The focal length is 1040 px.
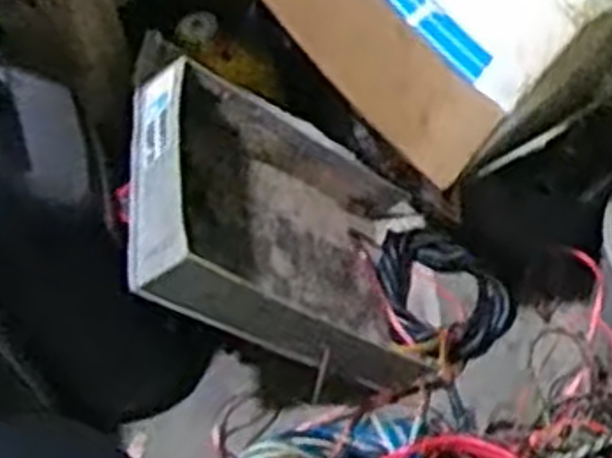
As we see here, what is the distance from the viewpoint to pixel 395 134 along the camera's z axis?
2.567 ft

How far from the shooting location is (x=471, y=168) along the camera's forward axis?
30.66 inches

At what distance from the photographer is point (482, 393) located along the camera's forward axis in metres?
0.945

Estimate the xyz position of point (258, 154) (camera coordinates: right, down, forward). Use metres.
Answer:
(-0.040, -0.067, 0.955)

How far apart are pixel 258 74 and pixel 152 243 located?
25.9cm

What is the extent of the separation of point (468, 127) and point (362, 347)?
0.817 feet

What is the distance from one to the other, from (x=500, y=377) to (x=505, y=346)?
0.111ft

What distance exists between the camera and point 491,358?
3.161 ft

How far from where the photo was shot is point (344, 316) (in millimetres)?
948

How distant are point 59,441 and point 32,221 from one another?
1.172ft

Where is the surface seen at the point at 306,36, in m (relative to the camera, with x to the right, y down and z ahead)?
(0.002, -0.149, 0.812)

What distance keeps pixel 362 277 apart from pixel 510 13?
1.216 feet

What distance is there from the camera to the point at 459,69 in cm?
73.9

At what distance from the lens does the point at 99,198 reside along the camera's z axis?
82.9 cm

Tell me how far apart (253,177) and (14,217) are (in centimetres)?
22.3

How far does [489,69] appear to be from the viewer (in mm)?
723

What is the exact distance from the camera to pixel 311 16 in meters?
0.800

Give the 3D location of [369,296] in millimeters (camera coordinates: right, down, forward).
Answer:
(62, 64, 990)
